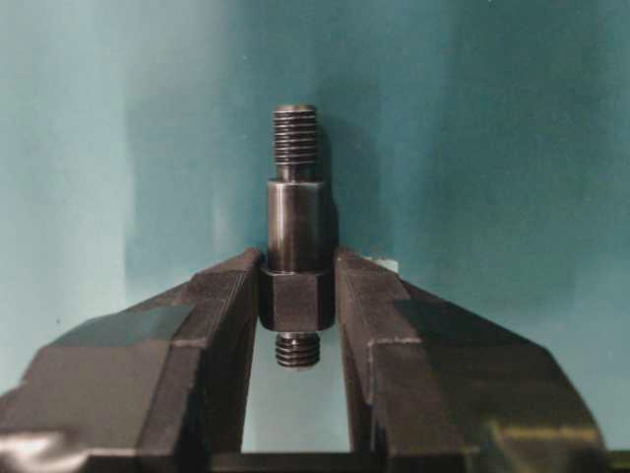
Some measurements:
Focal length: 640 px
Question: Work out whether the surface at (133, 76) or the surface at (303, 391) is the more distant one.
Answer: The surface at (303, 391)

Question: Estimate depth: the surface at (94, 152).
Answer: 5.3 inches

Question: Estimate the camera's range to the surface at (538, 297).
Answer: 5.5 inches

